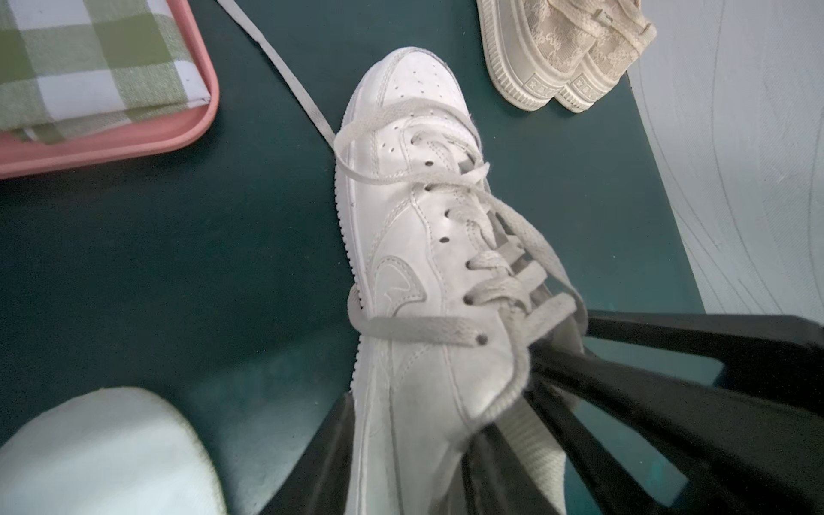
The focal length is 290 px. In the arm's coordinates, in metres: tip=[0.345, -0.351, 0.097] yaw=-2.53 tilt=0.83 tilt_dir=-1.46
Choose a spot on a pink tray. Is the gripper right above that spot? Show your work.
Pink tray: pixel (134, 142)
Going straight down, the gripper lands at: (410, 414)
Error right in the image ≈ -0.104 m
Error up in the image ≈ 0.101 m
Image right, in the arm's axes = (cos(yaw), sin(yaw)) = (cos(-2.53), sin(-2.53)) = (-0.819, -0.574)
Image up, in the arm's axes = (-sin(yaw), cos(yaw)) = (0.574, -0.819)
Move = error right × image right + error up × image up = -0.104 × (-0.819, -0.574) + 0.101 × (0.574, -0.819) = (0.143, -0.023) m
Goal = tip + move = (0.345, -0.351) + (0.143, -0.023) = (0.488, -0.374) m
Distance to move = √(0.143² + (-0.023)²) = 0.145 m
Lined up (within 0.02 m)? 0.145 ≥ 0.02, so no
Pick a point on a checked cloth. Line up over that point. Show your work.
Checked cloth: pixel (89, 67)
Going straight down, the gripper lands at: (410, 414)
Error right in the image ≈ -0.121 m
Error up in the image ≈ 0.127 m
Image right, in the arm's axes = (cos(yaw), sin(yaw)) = (cos(-2.53), sin(-2.53)) = (-0.819, -0.574)
Image up, in the arm's axes = (-sin(yaw), cos(yaw)) = (0.574, -0.819)
Move = error right × image right + error up × image up = -0.121 × (-0.819, -0.574) + 0.127 × (0.574, -0.819) = (0.172, -0.035) m
Goal = tip + move = (0.345, -0.351) + (0.172, -0.035) = (0.517, -0.386) m
Distance to move = √(0.172² + (-0.035)²) = 0.176 m
Lined up to begin with (within 0.02 m)? 0.176 ≥ 0.02, so no
